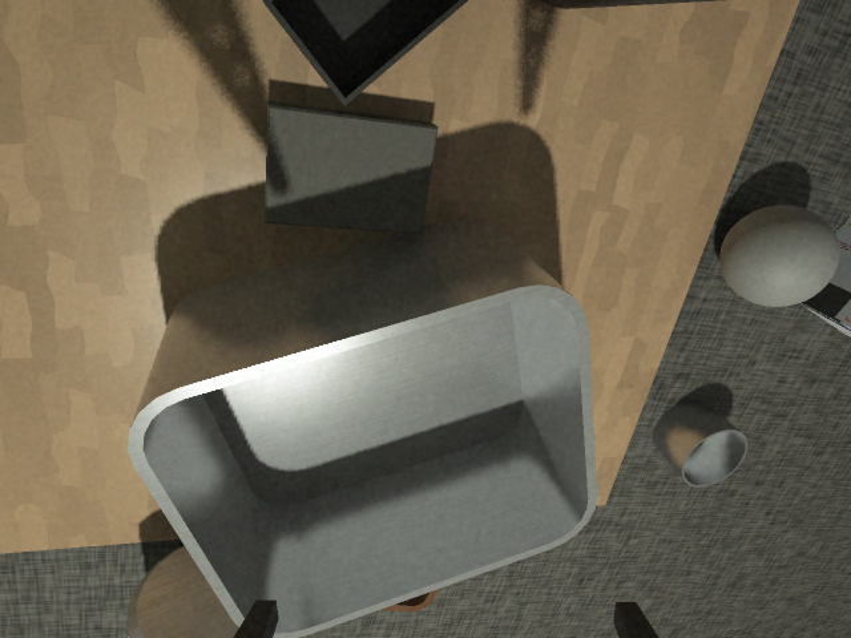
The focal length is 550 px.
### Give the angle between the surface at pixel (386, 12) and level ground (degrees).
About 0 degrees.

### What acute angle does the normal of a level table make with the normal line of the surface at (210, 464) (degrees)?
About 90 degrees.

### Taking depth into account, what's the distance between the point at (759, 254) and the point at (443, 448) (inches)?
About 6.3 in.

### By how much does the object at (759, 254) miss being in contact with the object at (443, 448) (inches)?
About 3.5 in.

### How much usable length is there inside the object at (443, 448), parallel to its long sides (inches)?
About 5.2 in.

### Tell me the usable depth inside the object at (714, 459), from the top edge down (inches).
About 0.9 in.

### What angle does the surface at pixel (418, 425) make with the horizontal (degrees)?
About 0 degrees.

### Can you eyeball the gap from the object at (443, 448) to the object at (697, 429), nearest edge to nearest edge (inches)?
About 3.2 in.

